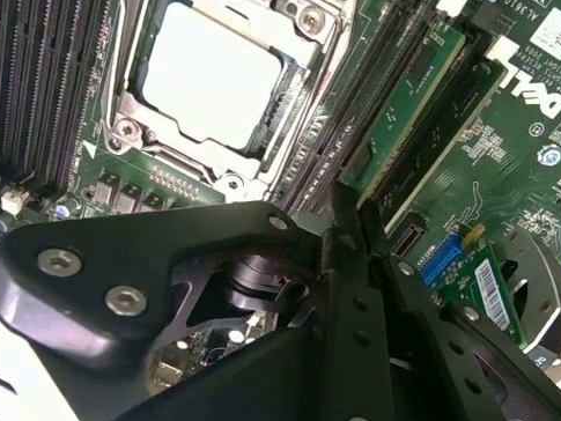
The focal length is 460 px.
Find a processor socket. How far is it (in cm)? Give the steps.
Pixel: (231, 59)
Edges: (135, 23), (319, 100)
Size in the image = sqrt((319 - 135)**2 + (100 - 23)**2) = 199 px
Real size ~ 6.9 cm
Distance from the camera = focal length * real size / size in the image = 460 * 6.9 / 199 = 15.9 cm
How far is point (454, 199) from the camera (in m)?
0.182
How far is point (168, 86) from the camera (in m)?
0.166
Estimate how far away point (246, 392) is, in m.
0.072
